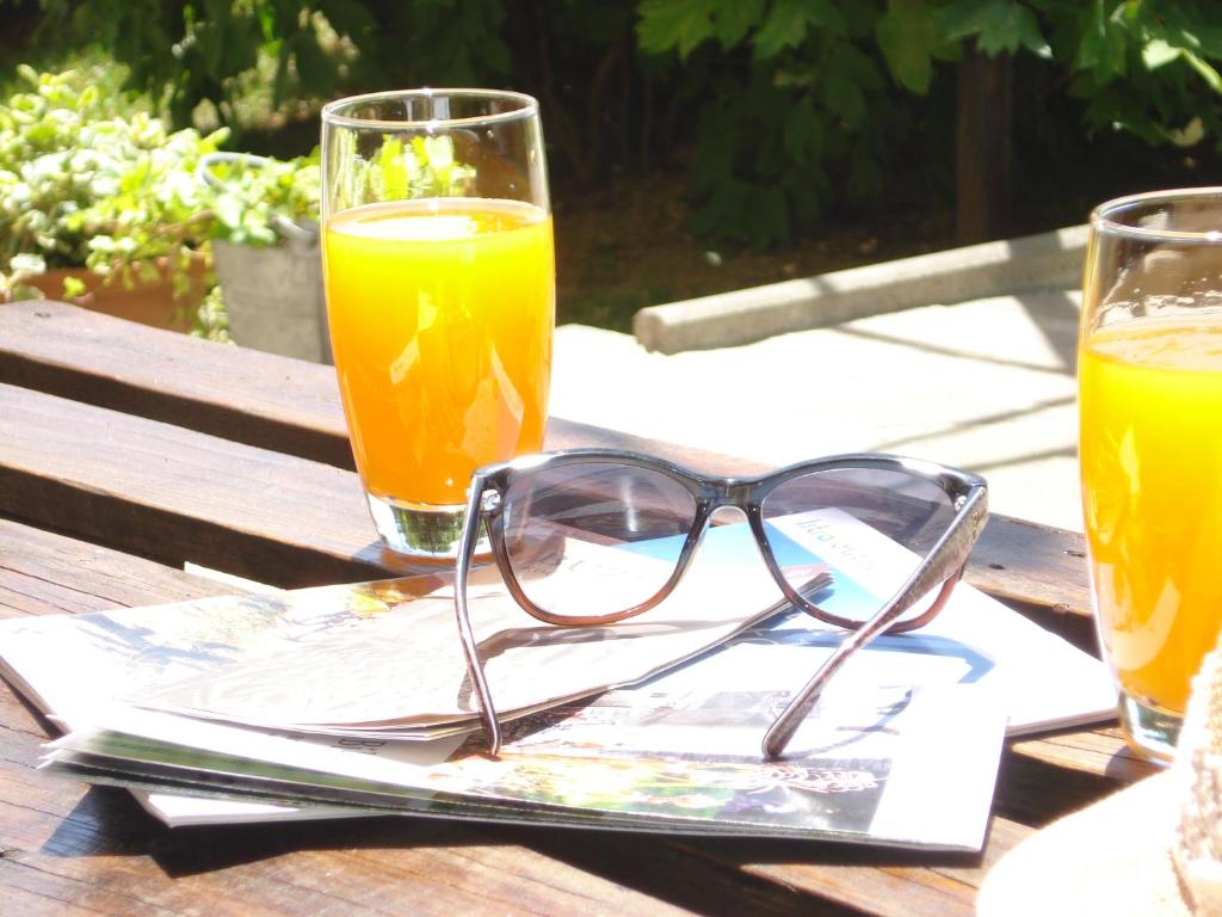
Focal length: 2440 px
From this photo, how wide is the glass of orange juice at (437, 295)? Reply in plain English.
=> It measures about 7.0 cm.
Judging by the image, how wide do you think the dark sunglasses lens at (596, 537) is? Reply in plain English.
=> roughly 5.5 cm
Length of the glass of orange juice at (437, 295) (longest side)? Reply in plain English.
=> Best guess, 14.3 cm.
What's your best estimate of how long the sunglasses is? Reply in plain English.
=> It's about 14.7 cm long.
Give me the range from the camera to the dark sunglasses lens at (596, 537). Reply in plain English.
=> Approximately 72.7 cm.
